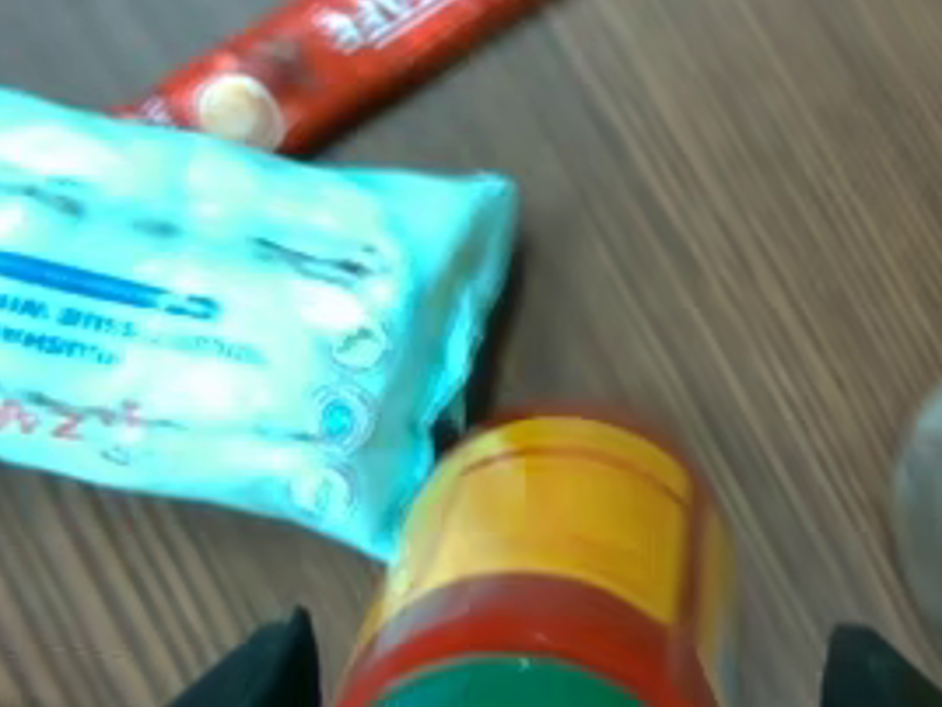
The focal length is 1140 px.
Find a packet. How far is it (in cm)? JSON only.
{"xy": [180, 313], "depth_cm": 21.9}
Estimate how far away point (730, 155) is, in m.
0.255
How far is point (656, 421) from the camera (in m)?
0.252
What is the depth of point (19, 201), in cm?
21.5
